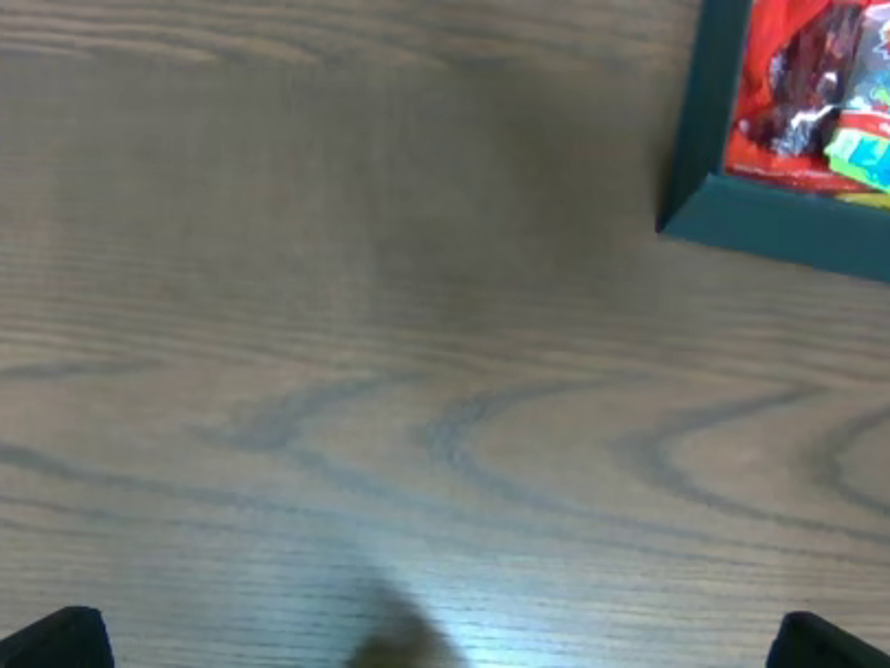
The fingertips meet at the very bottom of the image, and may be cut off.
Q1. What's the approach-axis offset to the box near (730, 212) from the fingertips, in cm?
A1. ~28.2 centimetres

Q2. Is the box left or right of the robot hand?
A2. right

